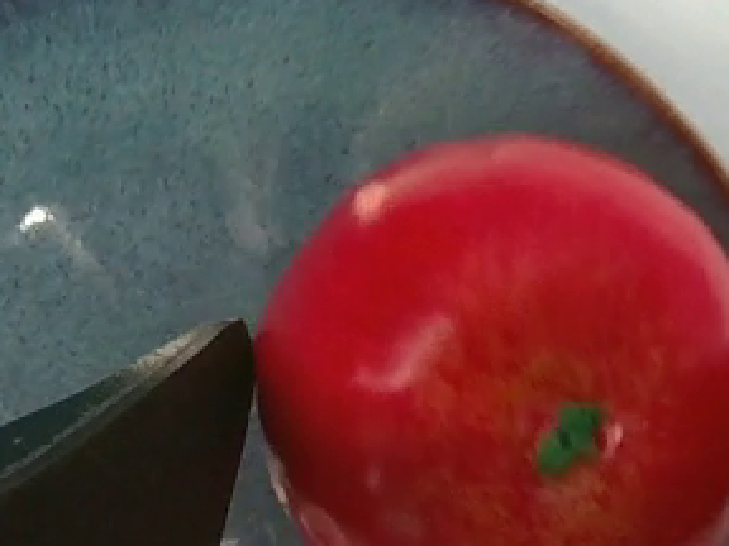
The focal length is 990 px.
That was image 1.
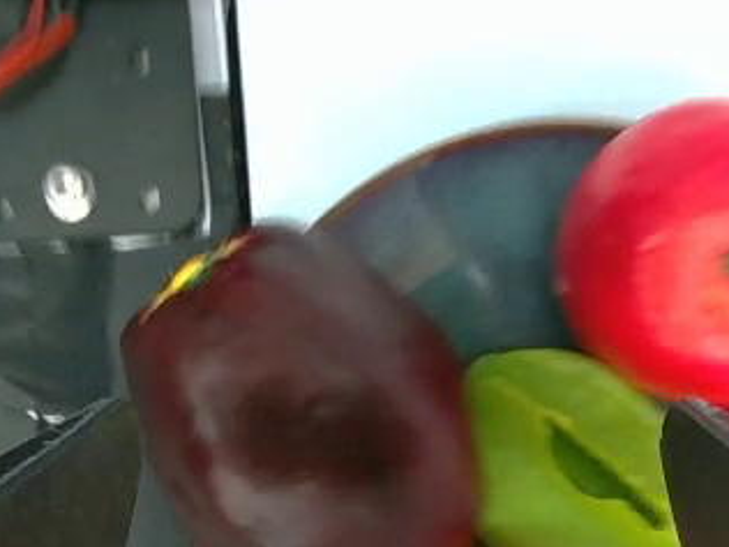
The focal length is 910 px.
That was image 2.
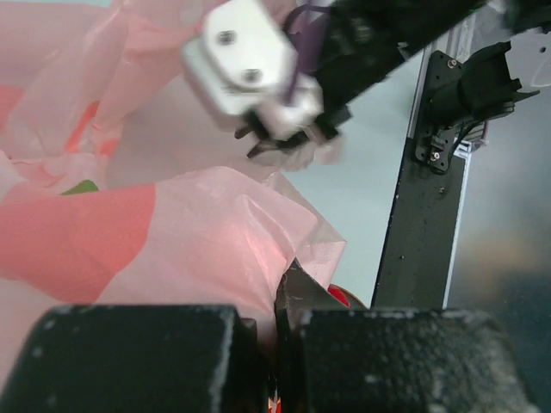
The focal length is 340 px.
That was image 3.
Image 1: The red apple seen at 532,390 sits twelve centimetres from the camera.
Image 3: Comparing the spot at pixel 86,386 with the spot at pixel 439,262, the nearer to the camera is the spot at pixel 86,386.
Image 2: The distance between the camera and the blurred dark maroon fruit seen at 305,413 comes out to eighteen centimetres.
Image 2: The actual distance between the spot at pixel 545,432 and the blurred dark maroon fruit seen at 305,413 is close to seven centimetres.
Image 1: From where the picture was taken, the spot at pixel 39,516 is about ten centimetres away.
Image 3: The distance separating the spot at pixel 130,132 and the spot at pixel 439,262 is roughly forty-seven centimetres.
